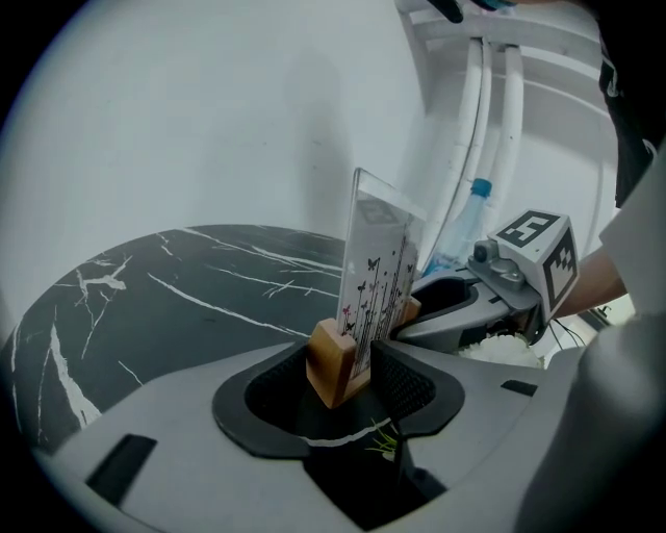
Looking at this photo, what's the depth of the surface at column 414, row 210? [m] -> 0.10 metres
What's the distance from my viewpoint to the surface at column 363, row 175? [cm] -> 7 centimetres
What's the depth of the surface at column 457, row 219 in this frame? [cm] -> 20 centimetres
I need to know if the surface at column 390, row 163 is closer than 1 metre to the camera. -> yep
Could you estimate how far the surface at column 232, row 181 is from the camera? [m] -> 0.33 metres
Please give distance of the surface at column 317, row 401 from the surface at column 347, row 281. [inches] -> 4 inches
